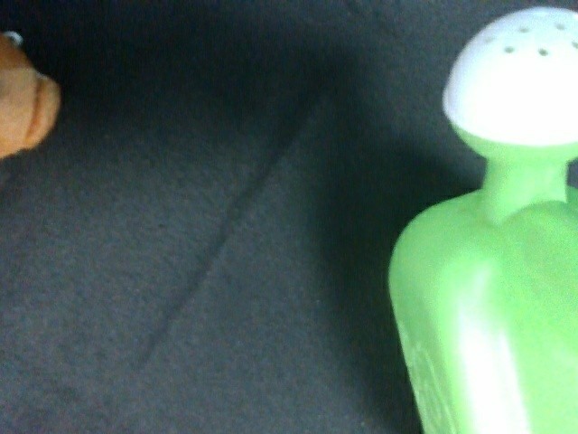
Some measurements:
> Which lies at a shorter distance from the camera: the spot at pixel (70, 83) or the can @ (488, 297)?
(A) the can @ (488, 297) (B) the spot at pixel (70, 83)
(A) the can @ (488, 297)
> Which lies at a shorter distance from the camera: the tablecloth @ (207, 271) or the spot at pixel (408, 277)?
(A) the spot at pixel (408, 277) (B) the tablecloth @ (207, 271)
(A) the spot at pixel (408, 277)
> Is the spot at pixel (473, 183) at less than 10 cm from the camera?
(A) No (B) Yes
(A) No
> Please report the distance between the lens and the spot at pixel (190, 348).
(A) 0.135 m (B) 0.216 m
(B) 0.216 m
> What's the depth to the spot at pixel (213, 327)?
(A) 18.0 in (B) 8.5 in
(B) 8.5 in
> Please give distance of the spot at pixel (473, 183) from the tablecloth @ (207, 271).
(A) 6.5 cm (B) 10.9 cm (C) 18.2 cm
(B) 10.9 cm
